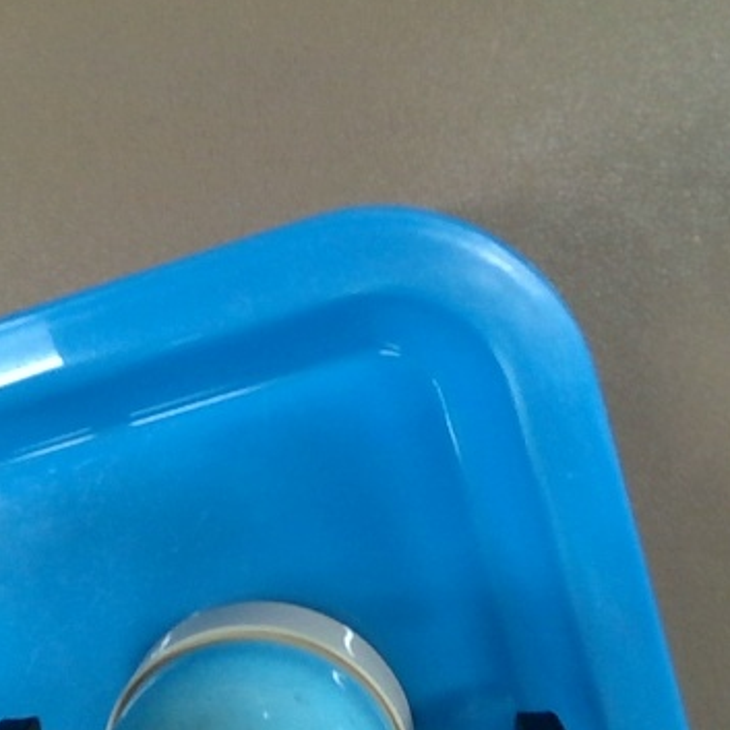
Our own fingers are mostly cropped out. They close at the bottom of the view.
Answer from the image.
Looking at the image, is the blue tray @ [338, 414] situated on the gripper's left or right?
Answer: I'm going with right.
